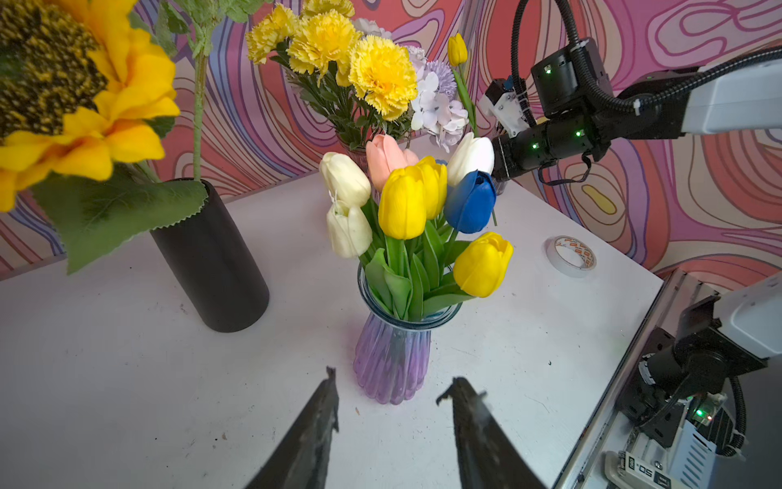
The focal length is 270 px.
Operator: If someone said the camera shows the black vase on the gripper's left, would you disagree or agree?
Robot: Agree
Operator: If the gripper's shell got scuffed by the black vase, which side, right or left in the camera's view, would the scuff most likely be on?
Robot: Left
